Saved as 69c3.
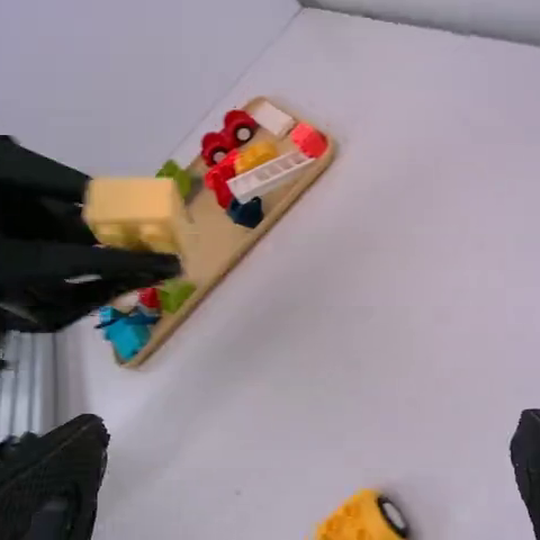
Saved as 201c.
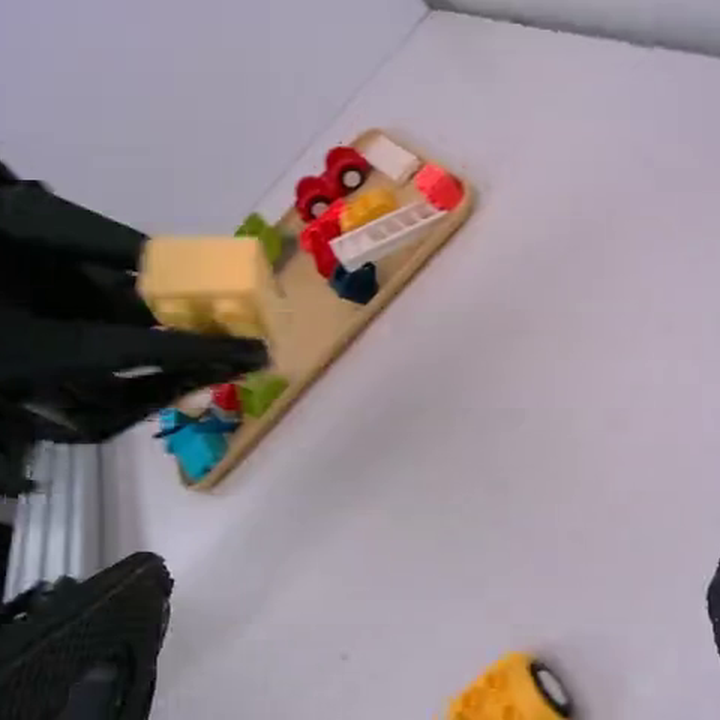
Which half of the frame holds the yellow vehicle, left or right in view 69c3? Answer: right
